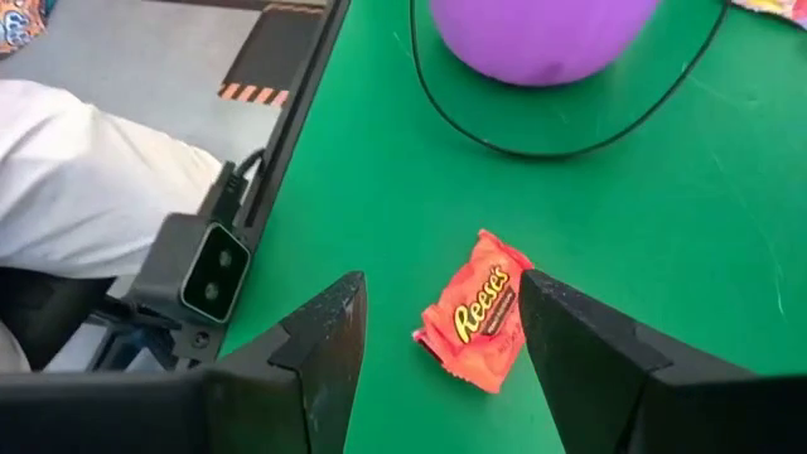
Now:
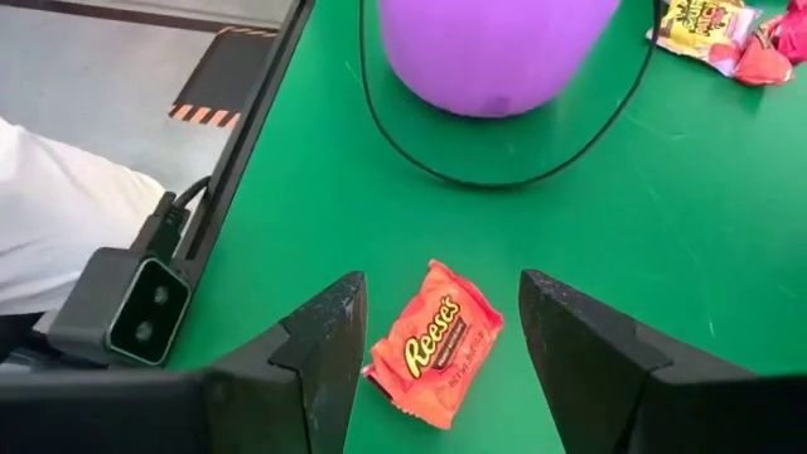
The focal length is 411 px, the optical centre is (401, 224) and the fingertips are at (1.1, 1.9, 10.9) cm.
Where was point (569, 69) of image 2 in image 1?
[627, 36]
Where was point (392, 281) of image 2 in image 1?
[440, 251]
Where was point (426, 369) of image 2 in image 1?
[476, 335]
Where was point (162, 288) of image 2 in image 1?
[225, 252]
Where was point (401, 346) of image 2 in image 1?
[451, 312]
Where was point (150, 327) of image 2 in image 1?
[216, 288]
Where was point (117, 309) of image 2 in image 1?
[188, 270]
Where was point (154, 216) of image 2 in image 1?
[216, 184]
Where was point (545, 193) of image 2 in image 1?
[600, 163]
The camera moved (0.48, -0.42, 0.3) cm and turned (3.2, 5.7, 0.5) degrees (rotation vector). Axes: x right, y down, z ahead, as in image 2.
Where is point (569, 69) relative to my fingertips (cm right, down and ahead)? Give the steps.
Match in image 1: (627, 36)
Lens distortion: small
With the camera's turn undone = (627, 36) rotated by (-3.2, -5.7, -0.5) degrees = (571, 69)
Parallax in x = 571 - 569 = 2 px, too small to triangulate
Depth ≈ 26.8 cm
Right of the camera = (x - centre x) · depth / focal length = (569 - 401) · 26.8 / 411 = 11.0 cm
Down from the camera = (y - centre y) · depth / focal length = (69 - 224) · 26.8 / 411 = -10.1 cm
Offset = (right, down, depth) - fingertips = (11.0, -10.1, 26.8) - (1.1, 1.9, 10.9) = (9.9, -12.0, 15.9) cm
Between the fingers? no
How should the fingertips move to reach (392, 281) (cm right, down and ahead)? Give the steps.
Match in image 1: (440, 251)
Lens distortion: small
With the camera's turn undone = (440, 251) rotated by (-3.2, -5.7, -0.5) degrees = (399, 274)
Parallax in x = 399 - 392 = 7 px, too small to triangulate
Depth ≈ 24.2 cm
Right of the camera = (x - centre x) · depth / focal length = (392 - 401) · 24.2 / 411 = -0.5 cm
Down from the camera = (y - centre y) · depth / focal length = (281 - 224) · 24.2 / 411 = 3.4 cm
Offset = (right, down, depth) - fingertips = (-0.5, 3.4, 24.2) - (1.1, 1.9, 10.9) = (-1.6, 1.5, 13.3) cm
Between the fingers? no
